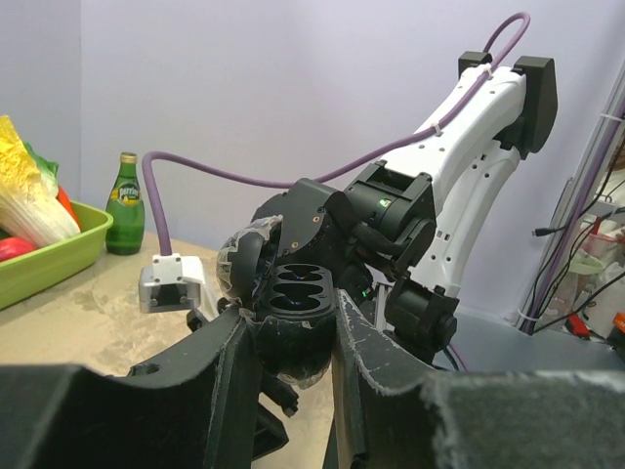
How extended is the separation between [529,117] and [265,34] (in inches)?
20.53

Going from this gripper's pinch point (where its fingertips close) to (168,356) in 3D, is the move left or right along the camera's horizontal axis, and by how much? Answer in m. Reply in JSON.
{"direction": "left", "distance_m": 0.025}

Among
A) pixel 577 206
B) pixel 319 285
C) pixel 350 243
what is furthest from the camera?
pixel 577 206

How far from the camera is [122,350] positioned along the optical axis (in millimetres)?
476

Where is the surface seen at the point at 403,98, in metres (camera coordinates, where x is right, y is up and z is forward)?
(0.158, 0.258, 0.703)

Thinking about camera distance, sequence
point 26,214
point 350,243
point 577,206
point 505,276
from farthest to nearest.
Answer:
point 505,276, point 577,206, point 26,214, point 350,243

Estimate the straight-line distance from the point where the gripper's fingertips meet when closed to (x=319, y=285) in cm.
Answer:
2.8

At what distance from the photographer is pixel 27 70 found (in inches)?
27.77

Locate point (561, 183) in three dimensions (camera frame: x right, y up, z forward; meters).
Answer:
(0.443, 0.099, 0.689)

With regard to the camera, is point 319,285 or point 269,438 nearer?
point 319,285

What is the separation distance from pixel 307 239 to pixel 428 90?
22.38 inches

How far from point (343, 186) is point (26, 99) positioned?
630 mm

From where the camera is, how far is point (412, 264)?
12.47 inches

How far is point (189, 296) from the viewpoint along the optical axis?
264mm

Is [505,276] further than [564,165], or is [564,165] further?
[505,276]

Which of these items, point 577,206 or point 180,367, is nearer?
point 180,367

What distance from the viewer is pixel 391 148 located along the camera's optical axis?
0.36 meters

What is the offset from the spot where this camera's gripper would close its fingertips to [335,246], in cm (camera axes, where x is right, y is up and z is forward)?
(2.0, 1.8, 11.3)

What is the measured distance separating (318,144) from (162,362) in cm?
71.3

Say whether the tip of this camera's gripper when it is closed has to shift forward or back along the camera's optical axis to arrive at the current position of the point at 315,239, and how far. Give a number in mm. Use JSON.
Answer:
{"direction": "forward", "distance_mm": 89}

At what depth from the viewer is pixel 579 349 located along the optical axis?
2.365 feet

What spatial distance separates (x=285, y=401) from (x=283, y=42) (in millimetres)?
655

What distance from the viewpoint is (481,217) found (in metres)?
0.48

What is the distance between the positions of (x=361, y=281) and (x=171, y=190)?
2.231ft

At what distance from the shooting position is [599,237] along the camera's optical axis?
2.407 feet

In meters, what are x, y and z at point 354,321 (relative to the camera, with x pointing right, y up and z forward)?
(0.010, -0.024, 0.107)

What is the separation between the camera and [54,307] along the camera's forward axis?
1.717 feet
